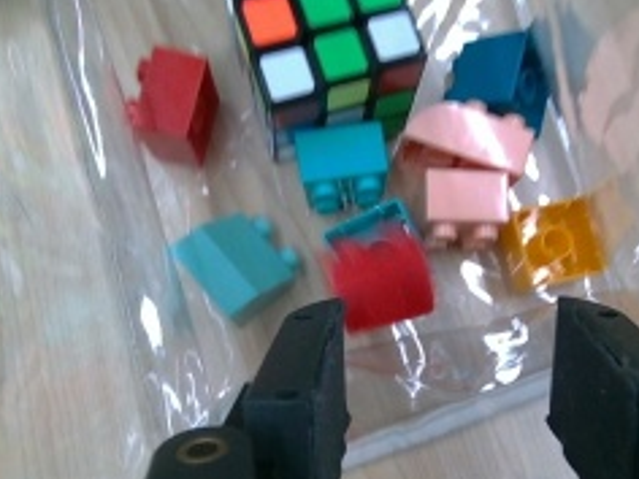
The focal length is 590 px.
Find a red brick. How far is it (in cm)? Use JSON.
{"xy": [380, 277], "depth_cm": 20.3}
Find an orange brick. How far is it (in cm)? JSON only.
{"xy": [556, 244], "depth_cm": 23.3}
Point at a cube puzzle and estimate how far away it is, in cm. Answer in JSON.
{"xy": [328, 41], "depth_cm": 18.7}
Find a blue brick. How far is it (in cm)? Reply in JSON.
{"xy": [502, 69], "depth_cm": 22.9}
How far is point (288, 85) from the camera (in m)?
0.185
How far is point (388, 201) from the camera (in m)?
0.217
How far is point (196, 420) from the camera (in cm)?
22.2
